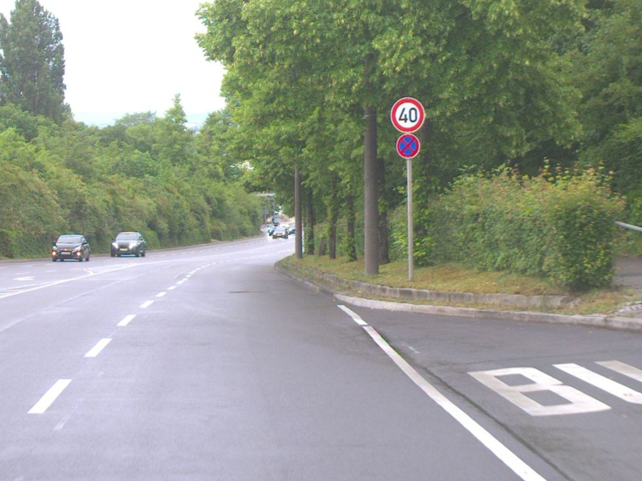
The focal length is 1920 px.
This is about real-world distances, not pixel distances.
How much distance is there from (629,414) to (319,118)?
3526 centimetres

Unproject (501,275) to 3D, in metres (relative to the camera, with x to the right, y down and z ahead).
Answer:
(2.92, 0.57, 31.18)

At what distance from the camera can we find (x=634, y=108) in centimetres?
3798

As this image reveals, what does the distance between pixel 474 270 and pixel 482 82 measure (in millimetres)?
3373

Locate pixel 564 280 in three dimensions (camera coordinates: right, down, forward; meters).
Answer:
(3.34, 0.55, 26.59)

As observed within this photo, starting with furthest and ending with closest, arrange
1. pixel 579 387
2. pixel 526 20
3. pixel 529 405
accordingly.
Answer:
pixel 526 20, pixel 579 387, pixel 529 405

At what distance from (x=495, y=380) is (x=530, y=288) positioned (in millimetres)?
9954

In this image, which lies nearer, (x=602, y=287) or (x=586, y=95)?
(x=602, y=287)

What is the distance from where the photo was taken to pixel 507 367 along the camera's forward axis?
18.9 meters

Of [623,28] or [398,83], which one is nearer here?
[398,83]

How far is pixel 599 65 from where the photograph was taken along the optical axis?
39029 millimetres

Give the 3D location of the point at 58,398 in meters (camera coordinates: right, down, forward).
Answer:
(-2.17, 1.30, 15.82)

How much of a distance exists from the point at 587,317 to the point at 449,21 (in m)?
12.0

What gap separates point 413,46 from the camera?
111 ft

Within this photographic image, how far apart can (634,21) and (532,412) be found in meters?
24.6

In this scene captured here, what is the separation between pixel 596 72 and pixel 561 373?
72.9ft

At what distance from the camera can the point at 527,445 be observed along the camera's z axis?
12.7m

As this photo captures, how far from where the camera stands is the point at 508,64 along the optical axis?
34.8 meters

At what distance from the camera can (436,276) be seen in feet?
113

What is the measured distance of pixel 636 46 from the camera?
38.5 m

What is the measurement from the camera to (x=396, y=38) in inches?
1359

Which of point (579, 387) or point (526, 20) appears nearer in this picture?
point (579, 387)

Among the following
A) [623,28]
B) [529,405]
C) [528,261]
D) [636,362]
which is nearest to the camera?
[529,405]
